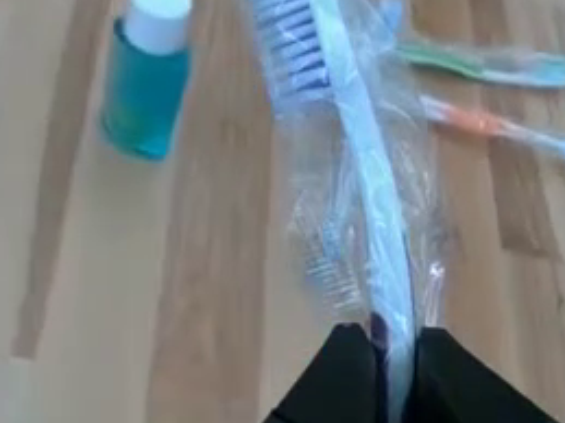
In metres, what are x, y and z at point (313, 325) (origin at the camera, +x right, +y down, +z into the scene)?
(0.014, 0.052, 0.320)

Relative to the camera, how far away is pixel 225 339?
12.00 inches

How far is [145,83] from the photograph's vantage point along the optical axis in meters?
0.29

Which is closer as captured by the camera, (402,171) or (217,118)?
(402,171)

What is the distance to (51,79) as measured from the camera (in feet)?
1.12

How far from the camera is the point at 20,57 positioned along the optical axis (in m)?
0.34

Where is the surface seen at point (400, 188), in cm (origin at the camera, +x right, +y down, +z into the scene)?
(1.8, -0.3, 10.5)

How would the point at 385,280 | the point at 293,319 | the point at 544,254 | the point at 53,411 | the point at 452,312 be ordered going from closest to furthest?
1. the point at 385,280
2. the point at 53,411
3. the point at 293,319
4. the point at 452,312
5. the point at 544,254

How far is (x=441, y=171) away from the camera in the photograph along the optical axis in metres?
0.39

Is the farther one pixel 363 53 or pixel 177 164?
pixel 177 164

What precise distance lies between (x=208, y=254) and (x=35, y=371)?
8.8cm

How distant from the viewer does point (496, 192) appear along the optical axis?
1.302ft

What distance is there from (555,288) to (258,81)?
0.640 feet

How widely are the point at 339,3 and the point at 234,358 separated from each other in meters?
0.21

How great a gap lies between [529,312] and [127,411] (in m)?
0.21

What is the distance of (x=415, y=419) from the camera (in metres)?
0.09

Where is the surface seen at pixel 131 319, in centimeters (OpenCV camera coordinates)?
(-6.2, 4.5, 29.6)

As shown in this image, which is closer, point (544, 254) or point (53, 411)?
point (53, 411)

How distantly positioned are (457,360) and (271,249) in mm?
246

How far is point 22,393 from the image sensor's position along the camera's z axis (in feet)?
0.88

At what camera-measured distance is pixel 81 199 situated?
31.7cm

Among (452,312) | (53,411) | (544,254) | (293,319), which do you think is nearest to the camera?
(53,411)

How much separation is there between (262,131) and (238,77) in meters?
0.04
